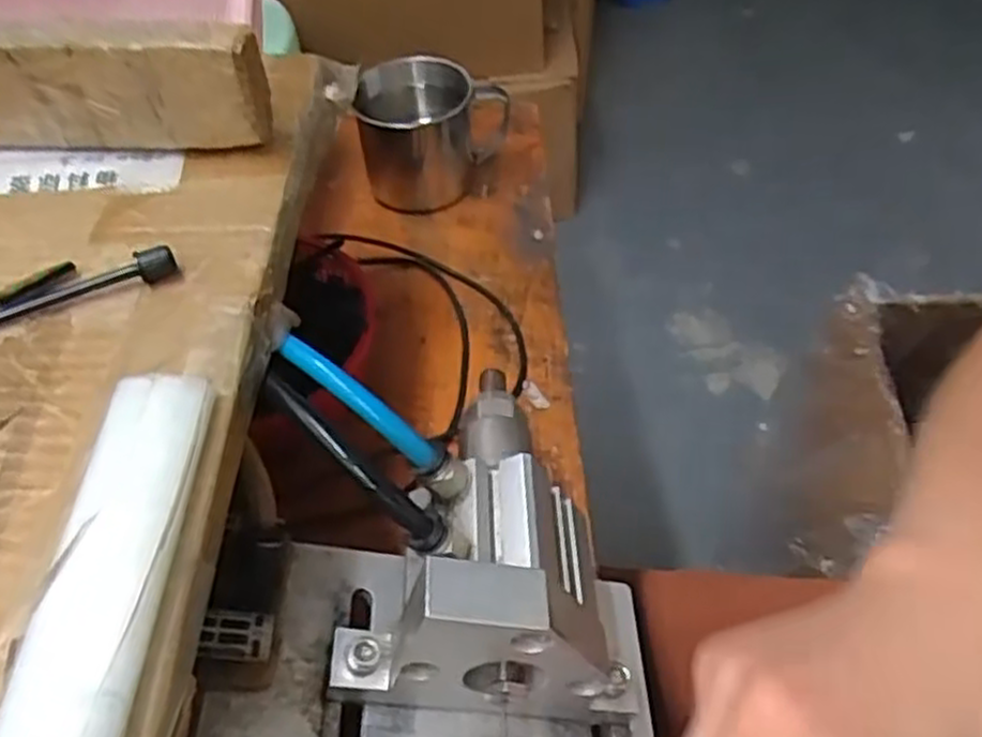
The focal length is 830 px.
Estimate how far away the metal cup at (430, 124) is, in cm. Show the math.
Opposite edges: (351, 106), (510, 106)
Physical size ≈ 9.9 cm
Size in pixels = 510 - 351 = 159 px
Distance = focal length × physical size / size in pixels = 830 × 9.9 / 159 = 51.7 cm
